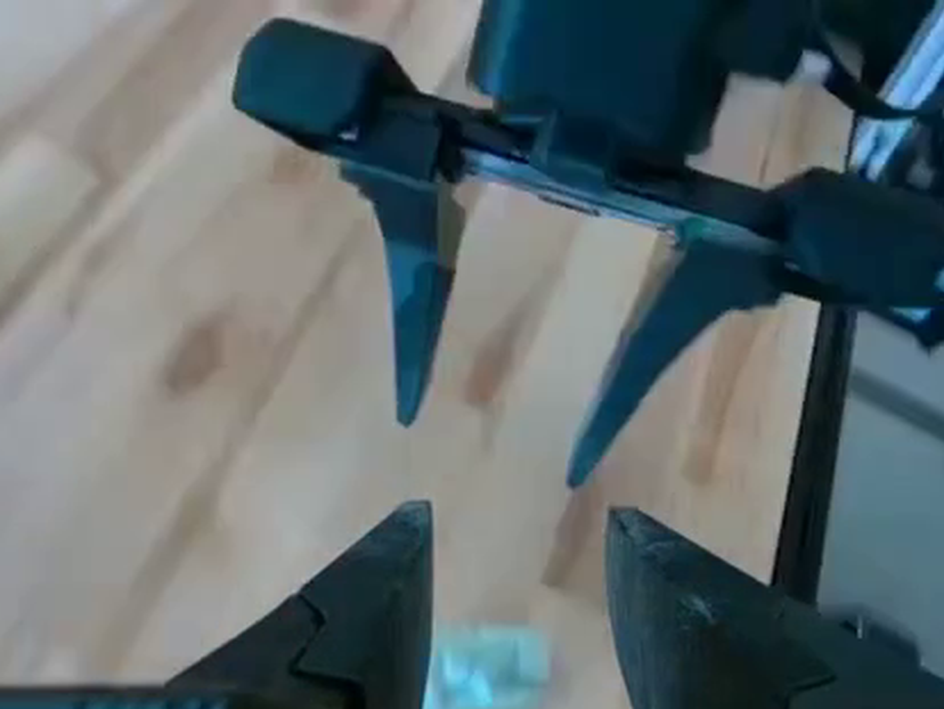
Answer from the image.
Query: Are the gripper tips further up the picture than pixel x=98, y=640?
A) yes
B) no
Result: A
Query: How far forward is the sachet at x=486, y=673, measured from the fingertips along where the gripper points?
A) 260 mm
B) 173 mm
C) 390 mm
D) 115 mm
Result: D
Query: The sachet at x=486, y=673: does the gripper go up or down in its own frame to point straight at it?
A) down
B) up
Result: A
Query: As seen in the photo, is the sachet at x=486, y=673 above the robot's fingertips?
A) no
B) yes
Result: A
